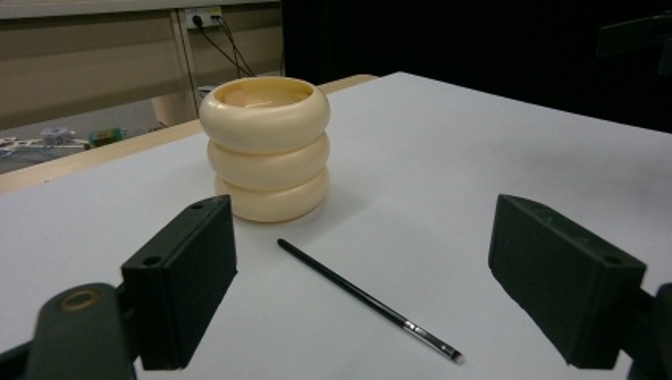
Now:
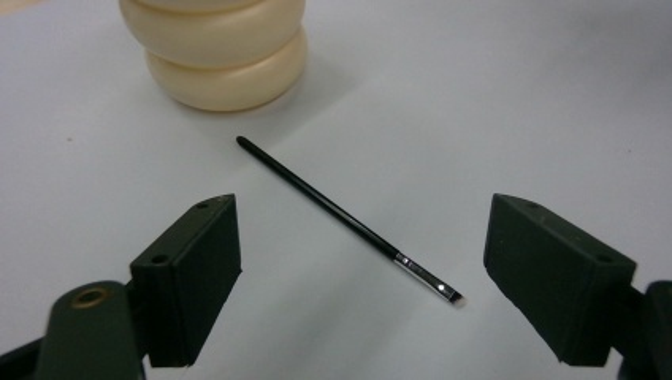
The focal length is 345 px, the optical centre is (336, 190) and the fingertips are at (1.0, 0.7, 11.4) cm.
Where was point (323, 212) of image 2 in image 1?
[344, 292]
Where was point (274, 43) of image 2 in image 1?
[307, 175]
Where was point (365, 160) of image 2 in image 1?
[377, 255]
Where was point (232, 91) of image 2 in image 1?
[274, 206]
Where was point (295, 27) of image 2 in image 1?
[322, 166]
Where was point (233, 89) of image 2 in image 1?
[275, 205]
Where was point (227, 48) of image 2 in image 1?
[276, 176]
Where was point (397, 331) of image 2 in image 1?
out of view
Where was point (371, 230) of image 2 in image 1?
[385, 304]
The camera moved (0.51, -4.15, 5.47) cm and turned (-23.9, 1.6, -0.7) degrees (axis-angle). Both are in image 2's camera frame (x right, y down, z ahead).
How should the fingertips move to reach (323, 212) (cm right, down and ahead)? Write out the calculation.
In image 1: (344, 292)
Lens distortion: small
With the camera's turn undone = (344, 292) rotated by (23.9, -1.6, 0.7) degrees = (334, 145)
Disparity in y = 145 - 212 = -67 px
Pixels from centre = 145 - 190 = -45 px
Depth = (focal length · move down - pixels from centre · move ahead) / disparity = (345 · (-4.15) - (-45) · 5.47) / (-67) = (-1431.75 - (-246.15)) / (-67) = -1185.6 / (-67) = 17.7 cm
Right of the camera = (x - centre x) · depth / focal length = (323 - 336) · 17.7 / 345 = -0.7 cm
Down from the camera = (y - centre y) · depth / focal length = (212 - 190) · 17.7 / 345 = 1.1 cm
Offset = (right, down, depth) - fingertips = (-0.7, 1.1, 17.7) - (1.0, 0.7, 11.4) = (-1.7, 0.4, 6.3) cm
Between the fingers? no
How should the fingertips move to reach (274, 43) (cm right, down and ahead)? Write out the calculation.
In image 1: (307, 175)
Lens distortion: small
With the camera's turn undone = (307, 175) rotated by (23.9, -1.6, 0.7) degrees = (294, 18)
Disparity in y = 18 - 43 = -25 px
Pixels from centre = 18 - 190 = -172 px
Depth = (focal length · move down - pixels from centre · move ahead) / disparity = (345 · (-4.15) - (-172) · 5.47) / (-25) = (-1431.75 - (-940.84)) / (-25) = -490.91 / (-25) = 19.6 cm
Right of the camera = (x - centre x) · depth / focal length = (274 - 336) · 19.6 / 345 = -3.5 cm
Down from the camera = (y - centre y) · depth / focal length = (43 - 190) · 19.6 / 345 = -8.4 cm
Offset = (right, down, depth) - fingertips = (-3.5, -8.4, 19.6) - (1.0, 0.7, 11.4) = (-4.5, -9.1, 8.2) cm
Between the fingers? no
